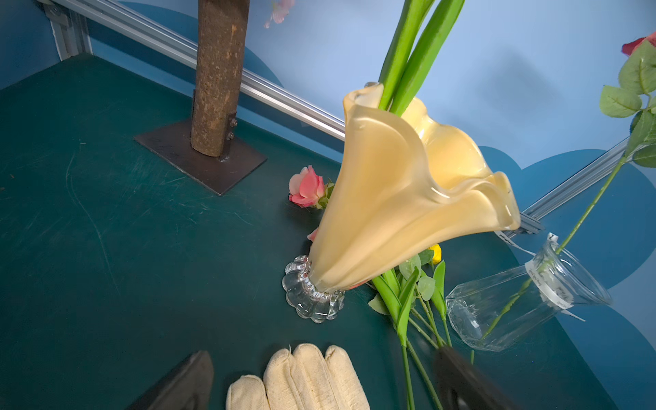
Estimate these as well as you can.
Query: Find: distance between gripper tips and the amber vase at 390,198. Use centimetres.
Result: around 9.3 centimetres
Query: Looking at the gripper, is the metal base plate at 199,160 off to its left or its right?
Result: left
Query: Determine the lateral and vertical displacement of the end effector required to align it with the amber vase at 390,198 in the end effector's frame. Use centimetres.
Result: 4.3 centimetres right, 3.2 centimetres up
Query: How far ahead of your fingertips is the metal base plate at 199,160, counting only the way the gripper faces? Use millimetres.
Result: around 281 millimetres
